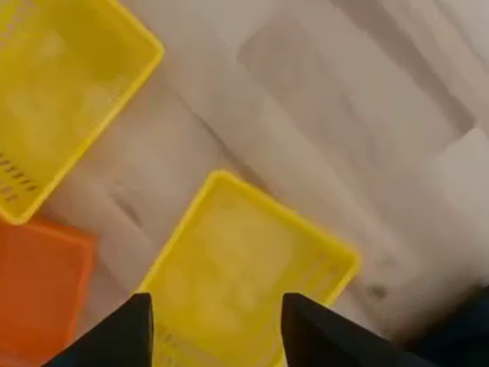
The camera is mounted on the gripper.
To have my jaws aim straight at the yellow basket located at (41, 61), which way in my camera view: up or down?
=> up
How far is the yellow basket located at (41, 61) beyond where the jaws currently end, along the gripper axis?
=> 10.0 inches
Robot self-check: advance 6 inches in gripper direction; still short of the orange basket located at (11, 271)?
=> yep
Left or right of the claw is the yellow basket located at (41, 61)?
=> left
